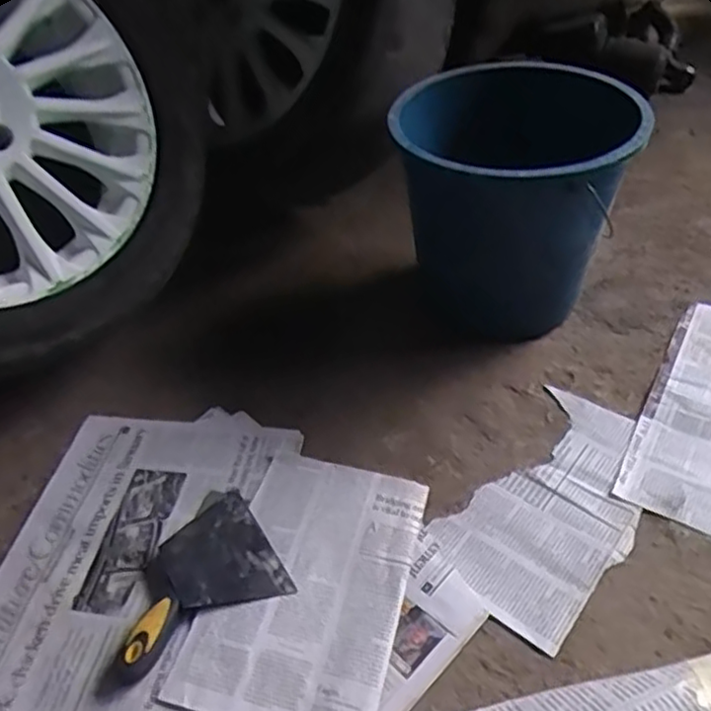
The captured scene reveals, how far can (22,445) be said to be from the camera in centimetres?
84.6

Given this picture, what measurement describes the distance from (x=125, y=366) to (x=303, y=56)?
0.490m

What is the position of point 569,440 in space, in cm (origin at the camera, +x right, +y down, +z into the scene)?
(24.6, 9.8, 76.7)

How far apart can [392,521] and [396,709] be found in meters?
0.180

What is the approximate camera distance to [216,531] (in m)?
0.693

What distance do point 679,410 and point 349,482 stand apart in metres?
0.400

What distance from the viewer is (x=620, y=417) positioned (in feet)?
2.583

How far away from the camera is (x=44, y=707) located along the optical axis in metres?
0.592

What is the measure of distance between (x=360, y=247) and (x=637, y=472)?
0.582 metres

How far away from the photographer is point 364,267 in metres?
1.153

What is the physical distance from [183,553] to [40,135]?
20.82 inches

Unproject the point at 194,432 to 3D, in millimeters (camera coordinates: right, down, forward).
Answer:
(-196, 93, 812)

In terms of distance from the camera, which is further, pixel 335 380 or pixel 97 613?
pixel 335 380

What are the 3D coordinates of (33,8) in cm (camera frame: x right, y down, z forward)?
(-38.1, -41.0, 78.8)

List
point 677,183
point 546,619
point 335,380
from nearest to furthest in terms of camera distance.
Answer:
point 546,619 < point 335,380 < point 677,183

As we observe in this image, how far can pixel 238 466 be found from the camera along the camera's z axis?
757mm

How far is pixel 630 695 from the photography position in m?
0.379

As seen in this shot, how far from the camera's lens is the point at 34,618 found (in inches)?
25.44

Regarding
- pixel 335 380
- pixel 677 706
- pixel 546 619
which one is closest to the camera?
pixel 677 706

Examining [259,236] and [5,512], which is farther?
[259,236]

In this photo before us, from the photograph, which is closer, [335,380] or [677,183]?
[335,380]

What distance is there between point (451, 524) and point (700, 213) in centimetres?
73.0

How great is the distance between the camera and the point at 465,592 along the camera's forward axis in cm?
63.8
